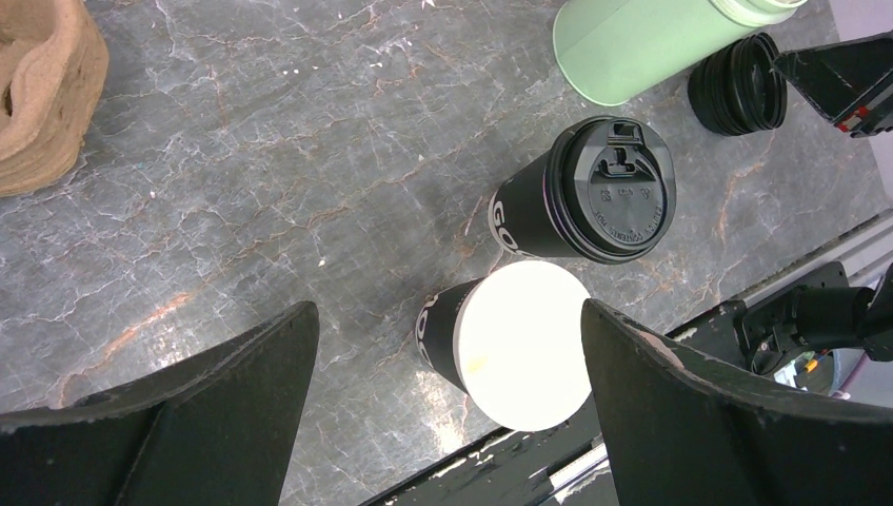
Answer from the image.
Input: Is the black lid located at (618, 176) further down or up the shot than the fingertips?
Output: The black lid located at (618, 176) is further up in the shot.
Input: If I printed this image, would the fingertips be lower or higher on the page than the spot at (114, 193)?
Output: The fingertips are lower in the image.
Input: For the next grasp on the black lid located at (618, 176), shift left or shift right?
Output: The answer is right.
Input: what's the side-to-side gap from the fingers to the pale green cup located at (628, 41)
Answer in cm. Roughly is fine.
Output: Probably 14 cm right.
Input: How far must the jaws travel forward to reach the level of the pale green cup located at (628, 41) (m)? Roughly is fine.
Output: The pale green cup located at (628, 41) is 0.26 m ahead.
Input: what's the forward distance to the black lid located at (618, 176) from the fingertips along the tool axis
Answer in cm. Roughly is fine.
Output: Approx. 12 cm.
